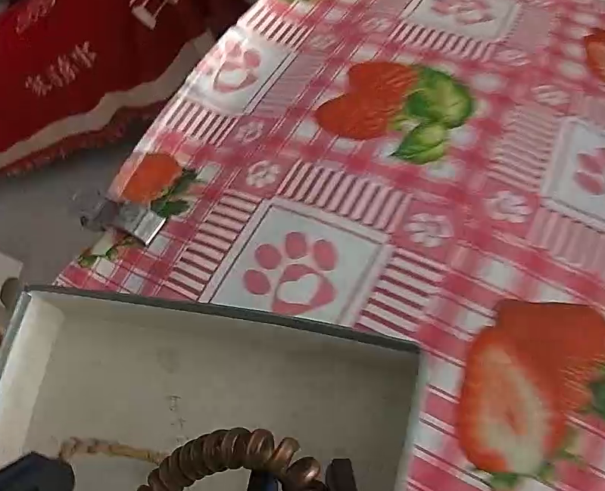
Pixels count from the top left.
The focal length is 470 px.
Pixel [487, 411] lies at roughly 165 mm from the camera.
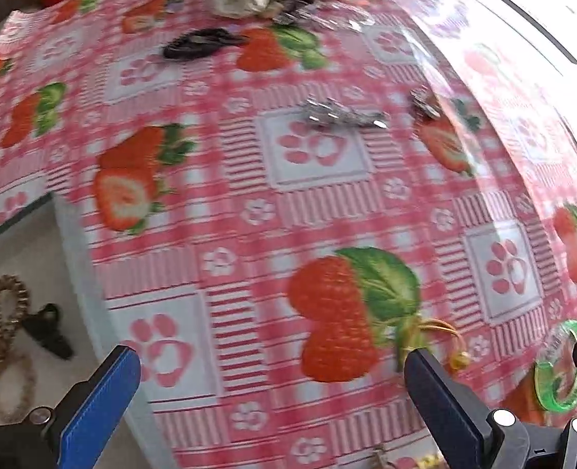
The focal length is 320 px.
Pixel [179, 104] lies at roughly 229 mm from the camera.
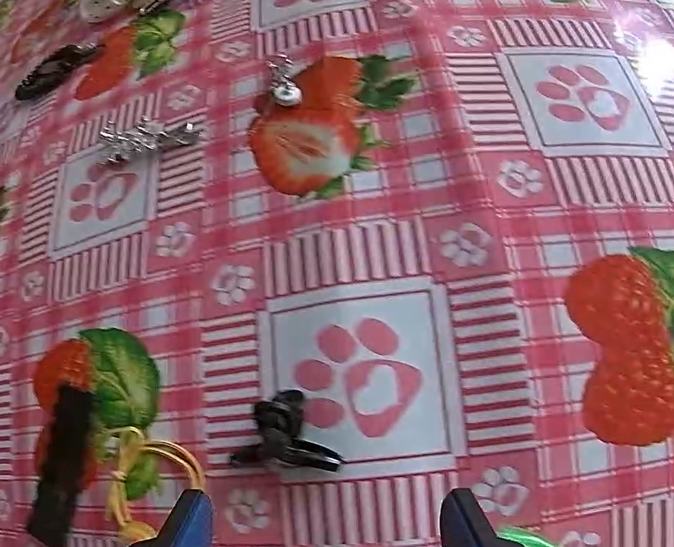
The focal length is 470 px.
Pixel [546, 430] lies at roughly 151 mm from the camera.
